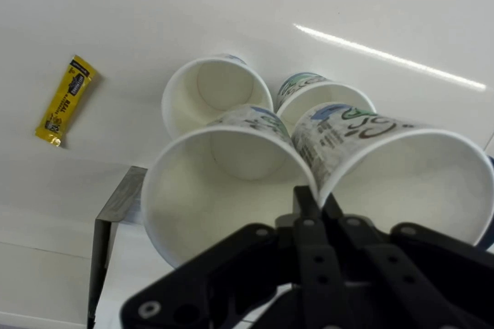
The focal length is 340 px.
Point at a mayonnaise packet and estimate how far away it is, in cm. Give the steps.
Location: (66, 100)
Edges: (54, 94), (77, 106)
Span in the image = sqrt((77 - 54)^2 + (106 - 94)^2) = 26 px
Actual span ≈ 2.7 cm
Depth = focal length * actual span / span in the image = 340 * 2.7 / 26 = 35.3 cm
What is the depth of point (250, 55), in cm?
35.3
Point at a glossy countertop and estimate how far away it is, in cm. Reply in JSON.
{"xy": [416, 18], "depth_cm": 33.8}
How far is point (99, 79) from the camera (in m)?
0.361
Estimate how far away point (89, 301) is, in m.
0.360
